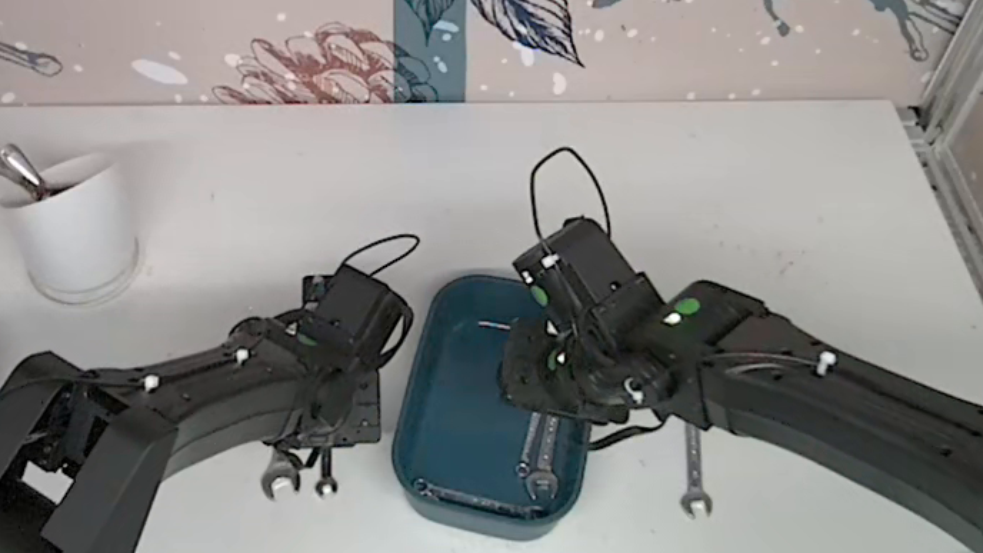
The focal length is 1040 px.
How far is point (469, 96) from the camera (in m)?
1.263
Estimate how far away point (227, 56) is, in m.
1.226
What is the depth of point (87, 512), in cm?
50.0
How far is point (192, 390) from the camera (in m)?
0.593
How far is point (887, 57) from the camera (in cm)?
123.5
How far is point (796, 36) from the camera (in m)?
1.216
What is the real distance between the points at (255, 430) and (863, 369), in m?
0.362
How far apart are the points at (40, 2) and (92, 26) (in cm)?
6.1
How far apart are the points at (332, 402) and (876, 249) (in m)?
0.683
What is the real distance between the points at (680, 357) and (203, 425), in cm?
28.0
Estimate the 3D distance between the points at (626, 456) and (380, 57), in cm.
54.3
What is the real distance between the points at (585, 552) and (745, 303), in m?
0.364
